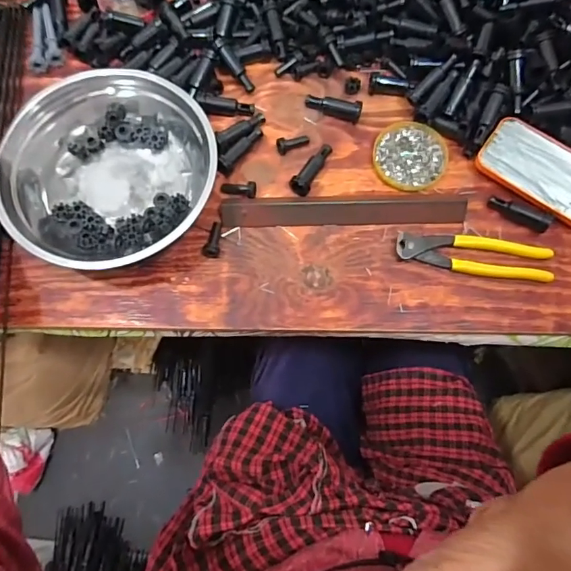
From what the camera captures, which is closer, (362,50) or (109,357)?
(362,50)

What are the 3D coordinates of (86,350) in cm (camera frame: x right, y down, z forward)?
(-44.6, 14.6, 102.5)

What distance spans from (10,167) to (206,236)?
20.9 cm

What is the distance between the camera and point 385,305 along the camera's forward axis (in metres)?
0.487

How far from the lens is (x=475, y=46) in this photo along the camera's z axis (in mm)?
530

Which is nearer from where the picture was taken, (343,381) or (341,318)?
(341,318)

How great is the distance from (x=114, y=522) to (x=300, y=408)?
31.17 inches

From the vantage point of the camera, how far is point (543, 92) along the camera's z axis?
0.525 m

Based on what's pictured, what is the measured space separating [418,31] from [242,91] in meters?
0.219

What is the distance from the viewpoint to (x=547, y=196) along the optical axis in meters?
0.514

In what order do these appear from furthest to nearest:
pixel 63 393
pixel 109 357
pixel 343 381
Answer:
1. pixel 109 357
2. pixel 63 393
3. pixel 343 381

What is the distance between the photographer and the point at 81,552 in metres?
1.018

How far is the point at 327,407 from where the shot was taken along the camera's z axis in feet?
2.000

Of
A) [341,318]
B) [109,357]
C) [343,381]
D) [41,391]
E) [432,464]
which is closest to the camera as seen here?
[341,318]

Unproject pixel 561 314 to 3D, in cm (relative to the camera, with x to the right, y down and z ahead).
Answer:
(29.2, 3.1, 48.5)

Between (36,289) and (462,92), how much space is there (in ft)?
1.703

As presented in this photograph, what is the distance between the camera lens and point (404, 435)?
584 mm

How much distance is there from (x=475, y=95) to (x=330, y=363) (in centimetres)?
37.1

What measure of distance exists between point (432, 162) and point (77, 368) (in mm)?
867

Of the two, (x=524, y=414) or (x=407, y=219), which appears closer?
(x=407, y=219)

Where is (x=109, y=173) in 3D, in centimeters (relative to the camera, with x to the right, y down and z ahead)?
(-20.1, -12.8, 52.3)

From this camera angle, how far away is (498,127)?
53.1cm

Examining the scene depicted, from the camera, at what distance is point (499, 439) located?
1.084 m
